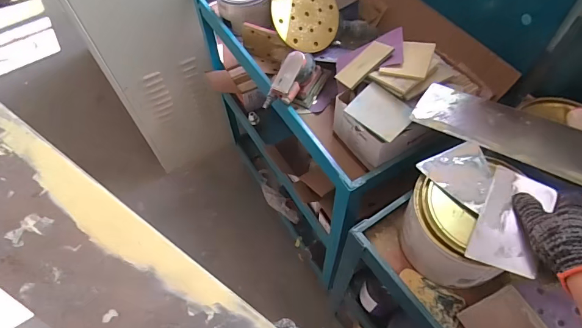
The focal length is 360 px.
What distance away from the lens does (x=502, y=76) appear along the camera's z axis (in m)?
0.672

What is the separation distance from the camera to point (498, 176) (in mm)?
477

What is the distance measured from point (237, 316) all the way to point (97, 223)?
0.417 ft

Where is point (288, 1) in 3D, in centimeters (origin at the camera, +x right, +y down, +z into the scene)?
(-0.5, -30.0, 67.5)

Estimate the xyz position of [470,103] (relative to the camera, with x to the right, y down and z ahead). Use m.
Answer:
(0.275, -0.092, 0.556)

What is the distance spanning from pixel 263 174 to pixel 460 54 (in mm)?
749

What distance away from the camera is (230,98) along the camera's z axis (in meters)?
1.127

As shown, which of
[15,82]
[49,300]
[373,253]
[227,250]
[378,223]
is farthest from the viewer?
[15,82]

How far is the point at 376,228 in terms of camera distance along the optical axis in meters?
0.593

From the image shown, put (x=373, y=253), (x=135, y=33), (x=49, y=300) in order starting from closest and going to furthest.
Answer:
1. (x=49, y=300)
2. (x=373, y=253)
3. (x=135, y=33)

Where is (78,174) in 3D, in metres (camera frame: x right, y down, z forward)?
(-0.158, 0.008, 0.268)

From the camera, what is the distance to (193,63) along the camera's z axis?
1.064 meters

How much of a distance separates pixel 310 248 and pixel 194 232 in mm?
439

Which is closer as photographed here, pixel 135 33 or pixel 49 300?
pixel 49 300

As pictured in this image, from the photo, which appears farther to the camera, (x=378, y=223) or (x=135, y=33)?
(x=135, y=33)

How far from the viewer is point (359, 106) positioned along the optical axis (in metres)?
0.595

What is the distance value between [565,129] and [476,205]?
0.175 m

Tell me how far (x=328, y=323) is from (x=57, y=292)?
963 millimetres

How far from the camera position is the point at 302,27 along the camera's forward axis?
69.1 cm

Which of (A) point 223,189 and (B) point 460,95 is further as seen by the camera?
(A) point 223,189

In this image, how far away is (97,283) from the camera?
264 millimetres

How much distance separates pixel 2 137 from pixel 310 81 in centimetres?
54.0

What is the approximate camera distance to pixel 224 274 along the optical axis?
1.225 m
